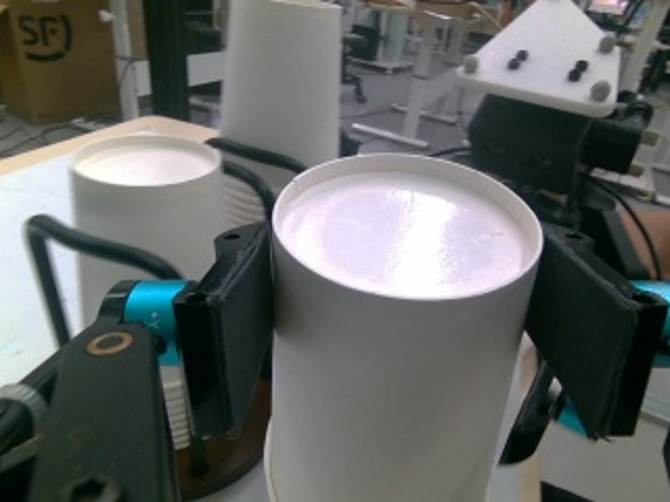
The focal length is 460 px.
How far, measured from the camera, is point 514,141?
0.538 ft

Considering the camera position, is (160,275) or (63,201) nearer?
(160,275)

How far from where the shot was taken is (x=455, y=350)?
81 millimetres

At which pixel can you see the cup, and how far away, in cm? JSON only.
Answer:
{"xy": [400, 312], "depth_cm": 7.7}

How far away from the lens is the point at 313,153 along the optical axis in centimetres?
24.0

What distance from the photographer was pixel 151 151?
189mm

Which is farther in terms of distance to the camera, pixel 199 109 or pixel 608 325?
pixel 199 109

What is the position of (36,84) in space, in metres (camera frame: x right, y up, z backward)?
(-1.429, 0.799, -2.240)

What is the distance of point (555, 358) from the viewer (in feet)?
0.29

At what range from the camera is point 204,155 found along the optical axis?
0.19 meters

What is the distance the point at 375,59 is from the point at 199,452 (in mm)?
4554

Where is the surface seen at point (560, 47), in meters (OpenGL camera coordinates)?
(0.082, 0.074, -0.160)

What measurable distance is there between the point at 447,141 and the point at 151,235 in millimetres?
2853

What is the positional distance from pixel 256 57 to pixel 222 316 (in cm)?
18.2

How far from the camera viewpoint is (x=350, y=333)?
0.268 feet

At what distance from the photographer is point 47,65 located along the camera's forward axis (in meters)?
2.23

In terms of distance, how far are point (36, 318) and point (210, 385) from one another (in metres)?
0.28

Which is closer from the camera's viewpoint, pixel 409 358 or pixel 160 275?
pixel 409 358
